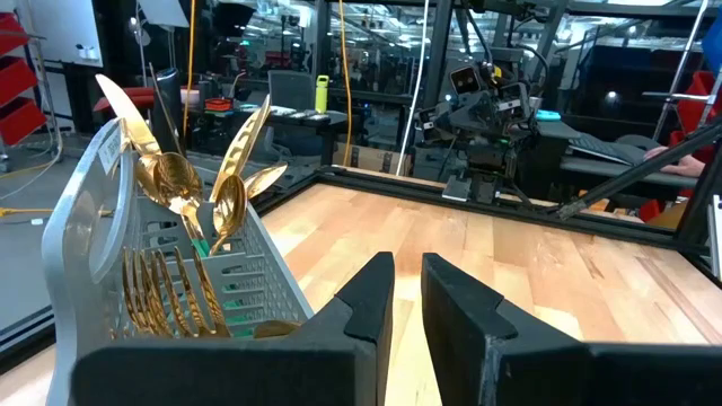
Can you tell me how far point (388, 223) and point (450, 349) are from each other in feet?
1.878

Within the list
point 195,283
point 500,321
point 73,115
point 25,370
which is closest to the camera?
point 500,321

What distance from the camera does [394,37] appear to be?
3.434 metres

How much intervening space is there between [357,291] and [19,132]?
4168 millimetres

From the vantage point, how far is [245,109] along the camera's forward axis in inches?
88.49

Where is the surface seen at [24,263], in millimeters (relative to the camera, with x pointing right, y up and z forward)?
(-1762, -294, 1875)

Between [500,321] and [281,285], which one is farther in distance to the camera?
[281,285]

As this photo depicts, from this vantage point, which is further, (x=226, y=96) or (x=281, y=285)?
(x=226, y=96)

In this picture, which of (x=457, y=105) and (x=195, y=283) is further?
(x=457, y=105)

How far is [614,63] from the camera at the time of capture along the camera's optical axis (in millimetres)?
2779

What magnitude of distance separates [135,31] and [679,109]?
4328 mm

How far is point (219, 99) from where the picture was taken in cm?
238.9

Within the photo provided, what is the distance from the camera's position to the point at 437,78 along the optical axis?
1.064 m

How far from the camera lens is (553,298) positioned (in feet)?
1.549

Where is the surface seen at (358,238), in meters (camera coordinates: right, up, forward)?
(-0.010, -0.051, 0.582)

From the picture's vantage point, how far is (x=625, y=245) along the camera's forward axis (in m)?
0.664

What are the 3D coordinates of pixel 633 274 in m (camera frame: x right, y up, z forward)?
(0.414, -0.105, 0.557)

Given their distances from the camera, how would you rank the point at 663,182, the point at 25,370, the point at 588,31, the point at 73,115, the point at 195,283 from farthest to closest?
the point at 73,115
the point at 588,31
the point at 663,182
the point at 25,370
the point at 195,283

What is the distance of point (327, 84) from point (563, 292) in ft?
8.228

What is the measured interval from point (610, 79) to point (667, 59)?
13.53 inches

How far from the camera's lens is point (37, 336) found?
0.306 metres

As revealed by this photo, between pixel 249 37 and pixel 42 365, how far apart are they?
373.9 centimetres

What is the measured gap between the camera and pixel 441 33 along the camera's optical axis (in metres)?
1.054
